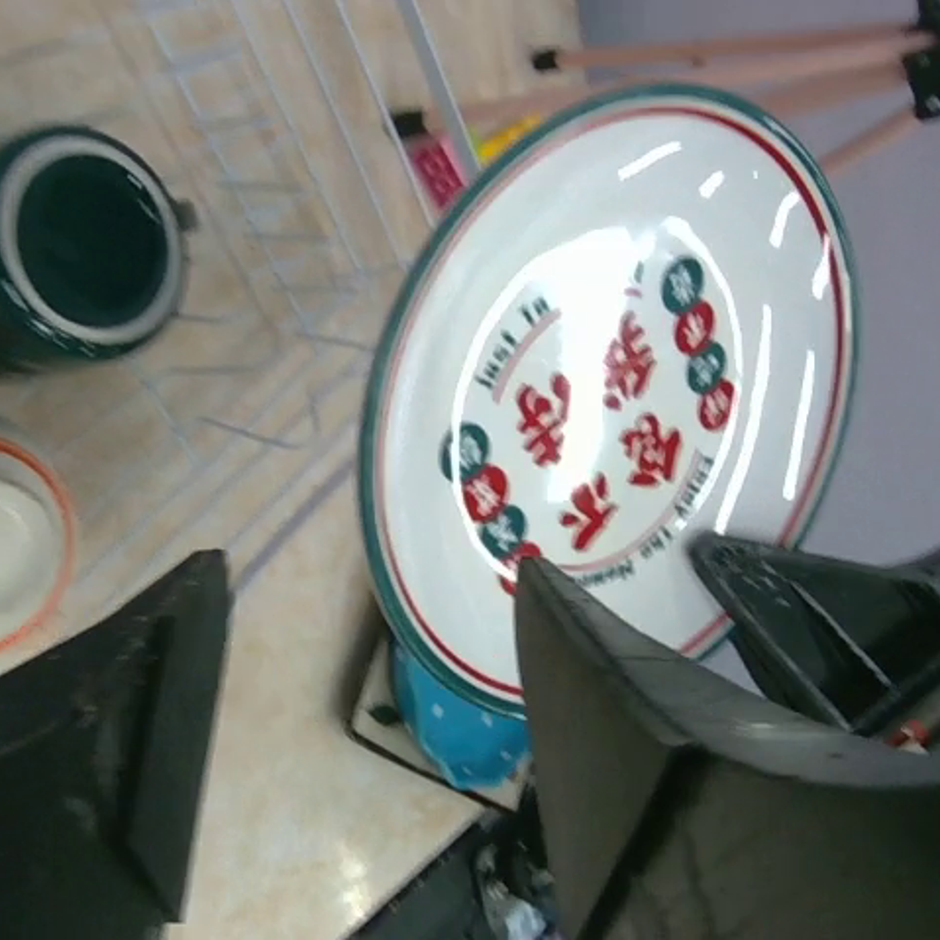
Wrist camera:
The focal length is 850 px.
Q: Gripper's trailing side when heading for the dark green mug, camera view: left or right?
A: Right.
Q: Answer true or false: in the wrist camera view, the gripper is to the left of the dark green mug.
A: False.
